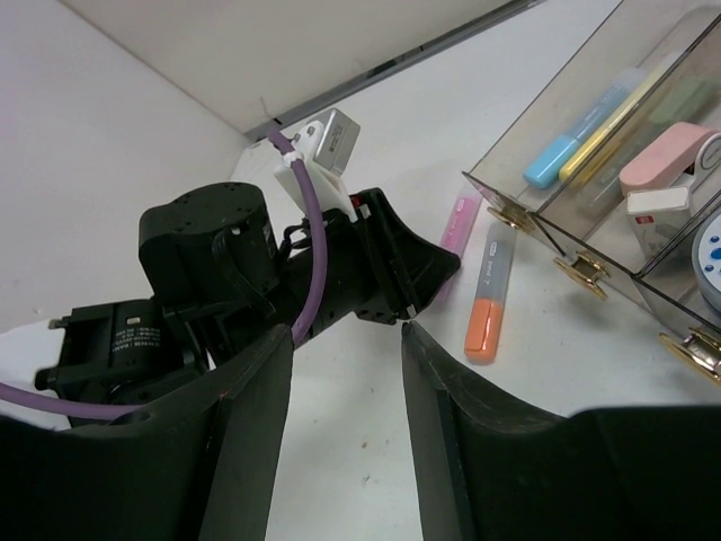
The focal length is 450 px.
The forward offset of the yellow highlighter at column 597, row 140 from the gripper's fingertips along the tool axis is 203 mm.
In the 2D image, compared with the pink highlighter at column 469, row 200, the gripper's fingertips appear lower.
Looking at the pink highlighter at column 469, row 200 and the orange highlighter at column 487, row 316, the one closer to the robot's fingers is the orange highlighter.
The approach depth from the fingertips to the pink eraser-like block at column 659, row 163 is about 141 mm.
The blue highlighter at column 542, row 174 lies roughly 266 mm from the fingertips.
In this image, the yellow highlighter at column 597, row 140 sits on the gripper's right.
